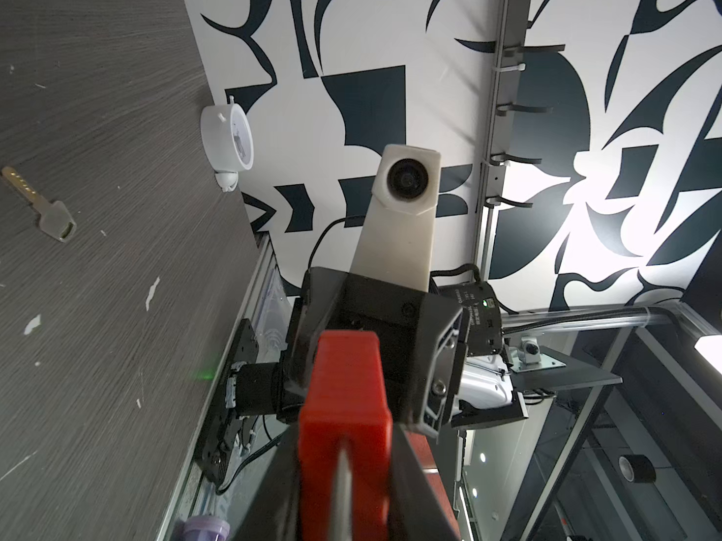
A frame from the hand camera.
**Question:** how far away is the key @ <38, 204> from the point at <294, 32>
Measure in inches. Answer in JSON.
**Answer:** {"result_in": 16.7}

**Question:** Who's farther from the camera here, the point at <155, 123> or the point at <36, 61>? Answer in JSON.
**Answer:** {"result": "point at <155, 123>"}

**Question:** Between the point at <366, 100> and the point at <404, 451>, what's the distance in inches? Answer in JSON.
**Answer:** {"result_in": 21.5}

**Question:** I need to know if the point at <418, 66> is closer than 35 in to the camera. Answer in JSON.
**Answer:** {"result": true}

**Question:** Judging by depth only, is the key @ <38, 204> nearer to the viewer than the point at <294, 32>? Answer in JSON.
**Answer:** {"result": true}

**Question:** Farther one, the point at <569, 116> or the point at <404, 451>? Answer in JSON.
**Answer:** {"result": "point at <569, 116>"}

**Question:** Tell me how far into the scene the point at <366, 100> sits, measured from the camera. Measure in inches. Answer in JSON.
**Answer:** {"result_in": 21.1}

